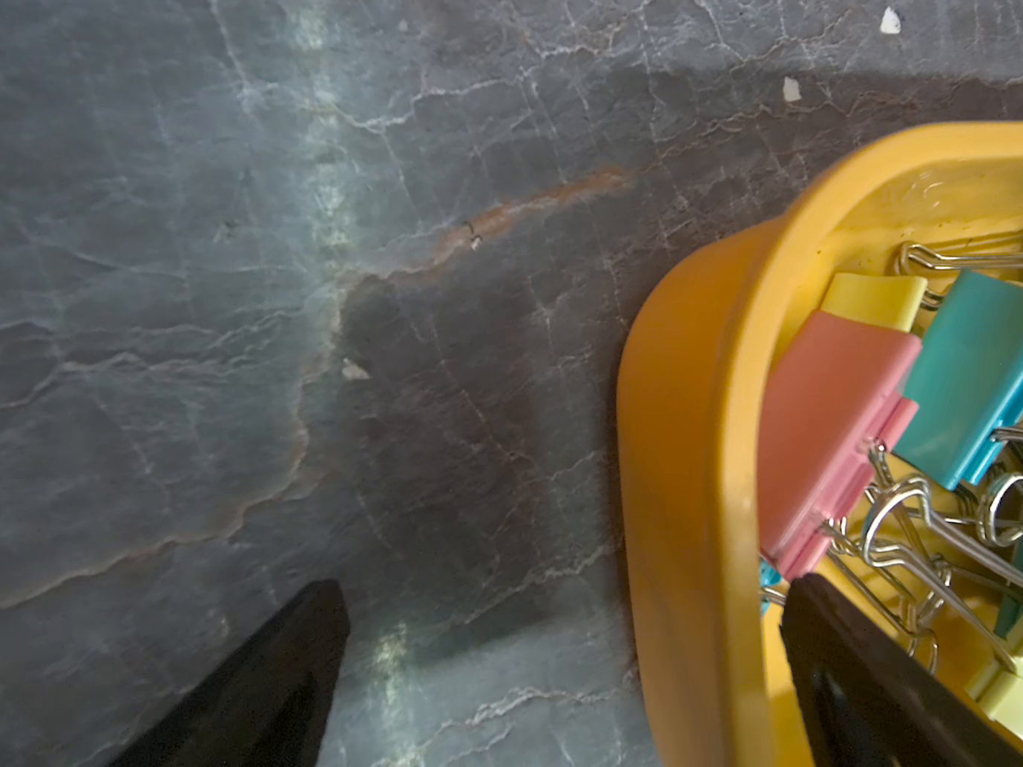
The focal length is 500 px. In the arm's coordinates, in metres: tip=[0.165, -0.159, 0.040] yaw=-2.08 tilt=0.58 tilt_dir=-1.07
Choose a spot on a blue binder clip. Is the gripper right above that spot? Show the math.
Blue binder clip: pixel (1003, 329)
Where the gripper would land: (522, 529)
Gap right in the picture ≈ 0.116 m
Gap up in the picture ≈ 0.047 m
Picture right, in the arm's axes = (cos(yaw), sin(yaw)) = (cos(-2.08), sin(-2.08)) = (-0.487, -0.873)
Picture up, in the arm's axes = (-sin(yaw), cos(yaw)) = (0.873, -0.487)
Move = gap right · picture right + gap up · picture up = 0.116 · (-0.487, -0.873) + 0.047 · (0.873, -0.487) = (-0.015, -0.124) m
Target = tip + move = (0.165, -0.159) + (-0.015, -0.124) = (0.150, -0.283) m
Distance to move = √((-0.015)² + (-0.124)²) = 0.125 m
Lined up (within 0.02 m)? 0.125 ≥ 0.02, so no
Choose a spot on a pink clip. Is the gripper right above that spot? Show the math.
Pink clip: pixel (834, 403)
Where the gripper would land: (522, 529)
Gap right in the picture ≈ 0.068 m
Gap up in the picture ≈ 0.031 m
Picture right, in the arm's axes = (cos(yaw), sin(yaw)) = (cos(-2.08), sin(-2.08)) = (-0.487, -0.873)
Picture up, in the arm's axes = (-sin(yaw), cos(yaw)) = (0.873, -0.487)
Move = gap right · picture right + gap up · picture up = 0.068 · (-0.487, -0.873) + 0.031 · (0.873, -0.487) = (-0.006, -0.074) m
Target = tip + move = (0.165, -0.159) + (-0.006, -0.074) = (0.159, -0.233) m
Distance to move = √((-0.006)² + (-0.074)²) = 0.074 m
Lined up (within 0.02 m)? 0.074 ≥ 0.02, so no
